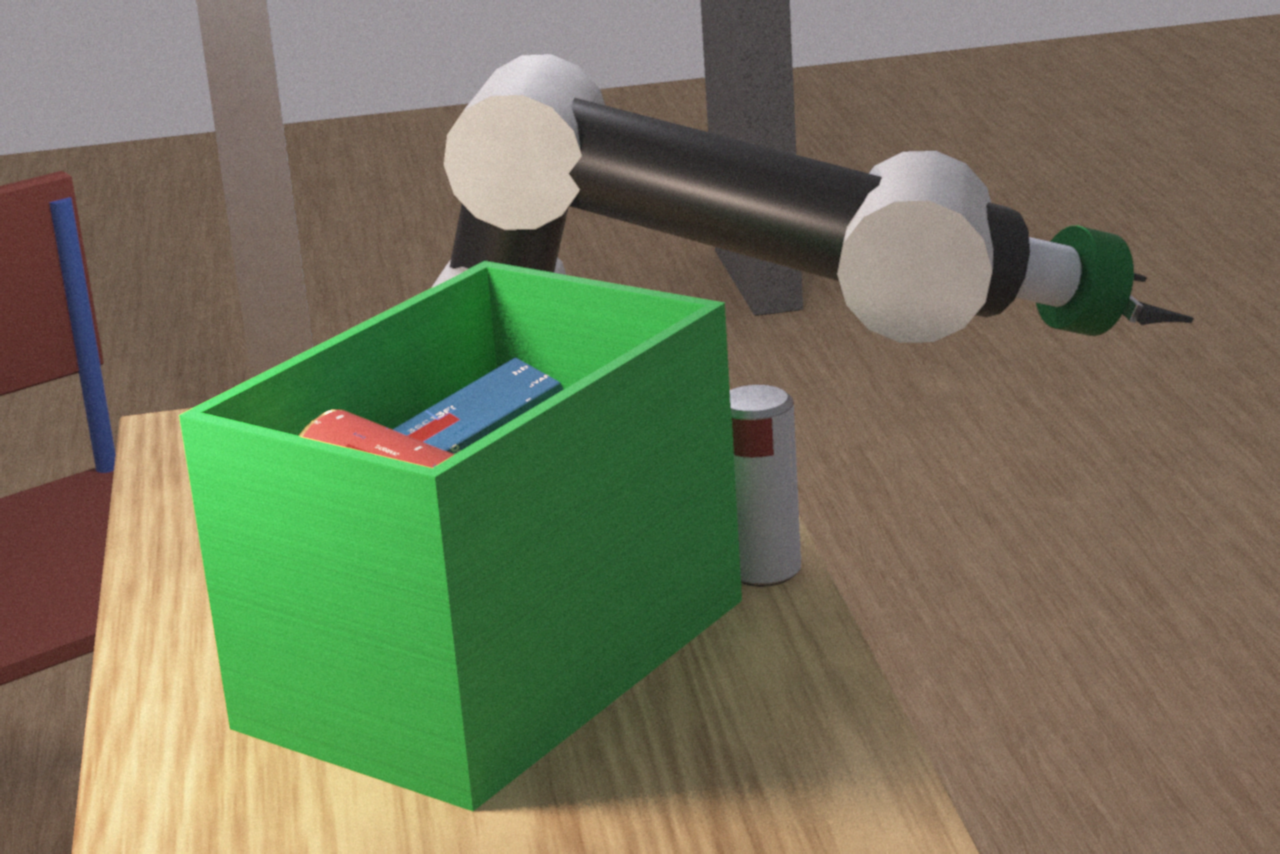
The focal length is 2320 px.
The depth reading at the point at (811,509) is 3.8 m.
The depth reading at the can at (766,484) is 1.6 m.
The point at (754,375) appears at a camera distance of 4.3 m.
